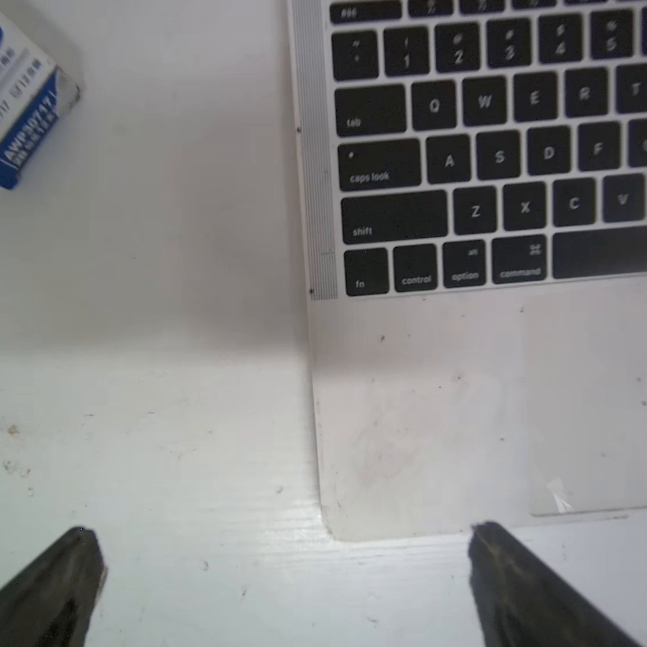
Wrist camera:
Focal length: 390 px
### how far ahead along the gripper direction is the laptop
9.8 cm

### Side offset from my fingertips to the laptop?
Right: 10.9 cm

### vertical distance from gripper axis to the laptop (gripper frame)?
Up: 7.5 cm

